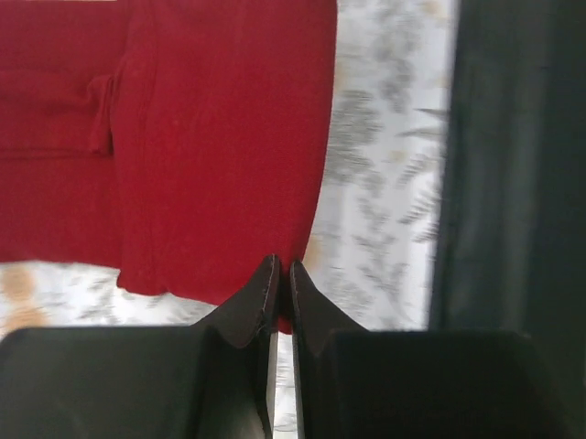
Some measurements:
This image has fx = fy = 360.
1. Can you see whether the red t-shirt at (211, 138) or point (280, 389) is farther from the camera?
point (280, 389)
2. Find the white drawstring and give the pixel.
no white drawstring in view
3. camera to point (52, 242) distance pls
Report lengths in inches. Round it. Say it as you would aloud.
eleven inches
